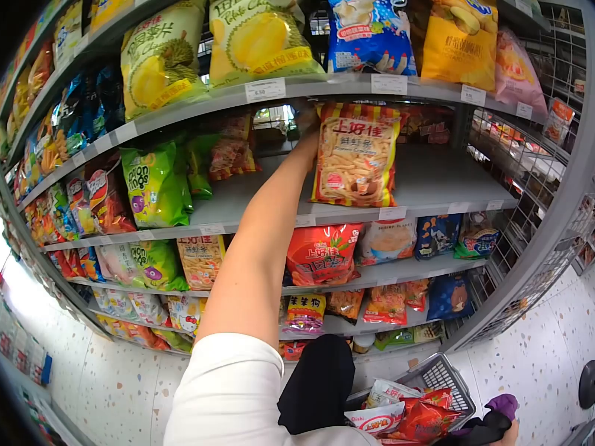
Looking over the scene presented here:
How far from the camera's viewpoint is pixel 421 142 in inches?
24.00

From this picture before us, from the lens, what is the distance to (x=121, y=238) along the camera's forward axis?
43.6 centimetres

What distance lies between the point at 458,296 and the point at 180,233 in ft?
2.563

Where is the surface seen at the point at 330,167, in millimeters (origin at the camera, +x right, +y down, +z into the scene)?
(55, -93, 373)

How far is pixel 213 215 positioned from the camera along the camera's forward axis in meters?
0.454

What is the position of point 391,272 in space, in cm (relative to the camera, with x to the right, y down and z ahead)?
(23.5, 12.7, 53.5)

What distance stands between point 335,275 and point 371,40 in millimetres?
416

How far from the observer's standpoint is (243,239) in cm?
25.4

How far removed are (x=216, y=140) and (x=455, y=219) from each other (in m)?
0.651

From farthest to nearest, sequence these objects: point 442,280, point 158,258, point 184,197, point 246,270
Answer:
point 442,280, point 158,258, point 184,197, point 246,270

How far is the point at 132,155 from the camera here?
359 millimetres

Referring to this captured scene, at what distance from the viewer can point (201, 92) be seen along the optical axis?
0.281 meters

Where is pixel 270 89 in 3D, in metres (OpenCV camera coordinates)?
(-0.038, -0.172, 0.260)

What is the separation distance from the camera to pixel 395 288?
64.8 centimetres

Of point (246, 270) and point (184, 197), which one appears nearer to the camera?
point (246, 270)

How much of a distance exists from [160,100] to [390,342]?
104.5 cm

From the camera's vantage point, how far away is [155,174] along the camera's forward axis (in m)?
0.356

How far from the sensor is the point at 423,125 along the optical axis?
1.883ft

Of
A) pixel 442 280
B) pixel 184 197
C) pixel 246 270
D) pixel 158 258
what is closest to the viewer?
pixel 246 270

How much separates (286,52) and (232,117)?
356mm

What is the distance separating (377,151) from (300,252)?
22.2 cm

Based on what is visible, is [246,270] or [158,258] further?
[158,258]

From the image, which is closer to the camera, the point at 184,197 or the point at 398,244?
the point at 184,197
